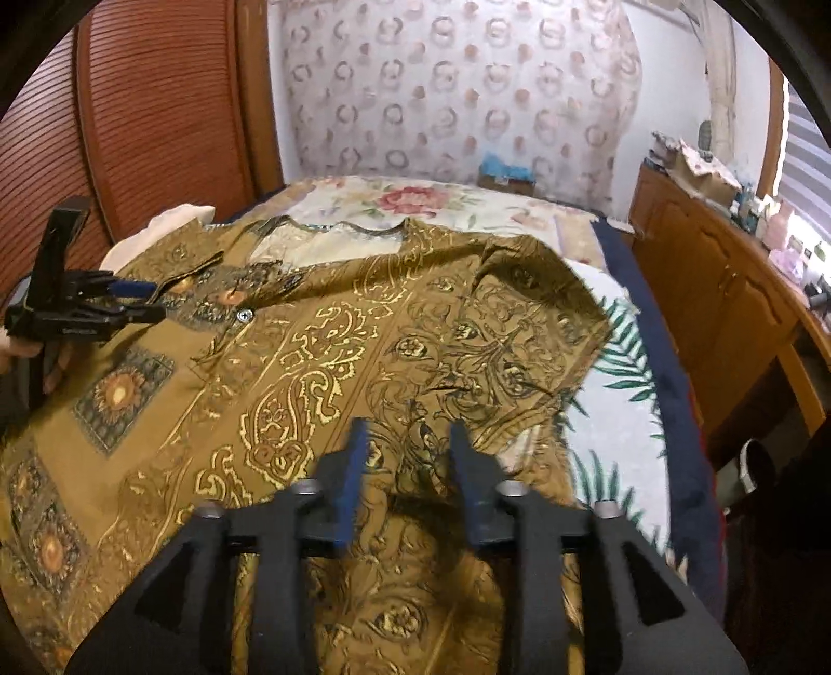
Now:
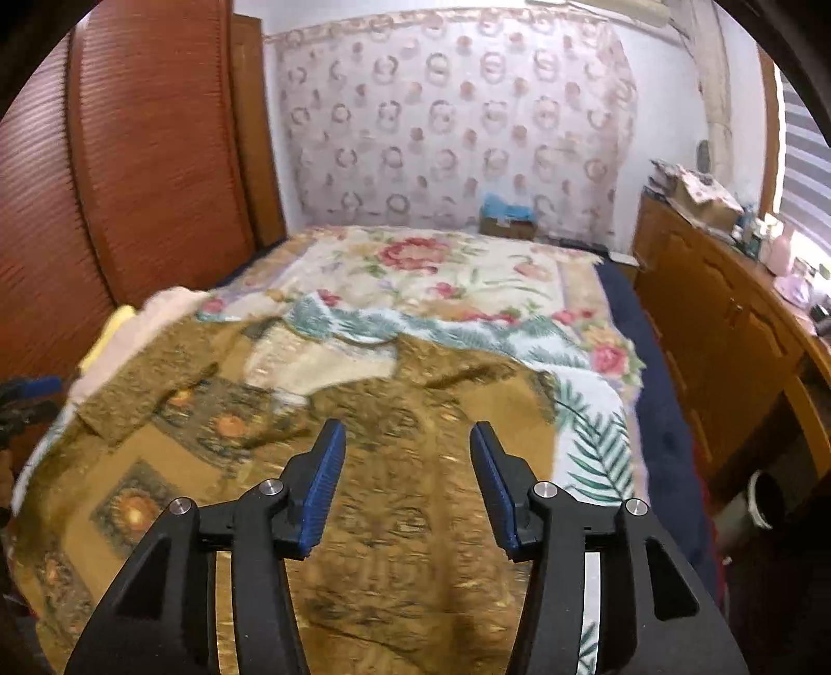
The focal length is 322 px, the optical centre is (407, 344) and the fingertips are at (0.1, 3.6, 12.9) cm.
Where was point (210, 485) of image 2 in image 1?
[203, 348]
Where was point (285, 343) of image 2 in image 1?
[291, 235]
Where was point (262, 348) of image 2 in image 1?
[267, 241]
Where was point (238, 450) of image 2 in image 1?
[239, 312]
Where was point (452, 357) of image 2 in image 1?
[457, 237]
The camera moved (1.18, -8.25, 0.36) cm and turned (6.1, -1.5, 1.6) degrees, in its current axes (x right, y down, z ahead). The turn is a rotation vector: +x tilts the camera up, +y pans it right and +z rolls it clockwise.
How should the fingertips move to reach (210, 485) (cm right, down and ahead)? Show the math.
In image 1: (203, 348)
Lens distortion: too large to triangulate
Depth by eye ≈ 19.8 cm
Right of the camera ≈ -15.4 cm
Down from the camera ≈ 11.0 cm
Offset = (right, down, depth) − fingertips = (-15.4, 11.0, 19.8) − (0.1, 3.6, 12.9) = (-15.5, 7.4, 6.9) cm
Is that point where the fingertips would close? no
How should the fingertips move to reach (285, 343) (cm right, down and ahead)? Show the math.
In image 1: (291, 235)
Lens distortion: too large to triangulate
Depth by eye ≈ 34.1 cm
Right of the camera ≈ -13.6 cm
Down from the camera ≈ -0.1 cm
Offset = (right, down, depth) − fingertips = (-13.6, -0.1, 34.1) − (0.1, 3.6, 12.9) = (-13.7, -3.7, 21.2) cm
Is that point where the fingertips would close? no
